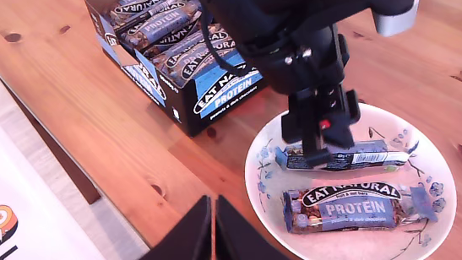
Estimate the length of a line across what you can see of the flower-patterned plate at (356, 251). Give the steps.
True size ≈ 18.9 cm
Opposite edges: (251, 204), (453, 179)
Apparent size = sqrt((453 - 251)^2 + (204 - 179)^2) = 204 px
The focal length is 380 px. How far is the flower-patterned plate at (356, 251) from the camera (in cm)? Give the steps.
Depth = focal length * true size / apparent size = 380 * 18.9 / 204 = 35.2 cm
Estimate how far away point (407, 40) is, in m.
0.541
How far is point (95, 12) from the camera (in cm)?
50.8
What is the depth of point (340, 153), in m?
0.369
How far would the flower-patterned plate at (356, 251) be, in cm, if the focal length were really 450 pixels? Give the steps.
Depth = focal length * true size / apparent size = 450 * 18.9 / 204 = 41.7 cm
